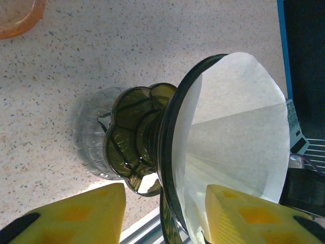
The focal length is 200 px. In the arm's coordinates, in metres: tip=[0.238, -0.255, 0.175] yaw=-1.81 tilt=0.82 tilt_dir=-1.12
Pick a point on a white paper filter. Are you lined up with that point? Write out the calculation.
White paper filter: pixel (238, 127)
Going straight down, the gripper lands at: (165, 194)
Gap right in the picture ~ 0.072 m
Gap up in the picture ~ 0.031 m
Picture right, in the arm's axes = (cos(yaw), sin(yaw)) = (cos(-1.81), sin(-1.81)) = (-0.237, -0.972)
Picture up, in the arm's axes = (-sin(yaw), cos(yaw)) = (0.972, -0.237)
Move = gap right * picture right + gap up * picture up = 0.072 * (-0.237, -0.972) + 0.031 * (0.972, -0.237) = (0.013, -0.077) m
Target = tip + move = (0.238, -0.255) + (0.013, -0.077) = (0.251, -0.332) m
Length of the move = sqrt(0.013**2 + (-0.077)**2) = 0.078 m
Lined up (within 0.02 m)? 0.078 >= 0.02, so no
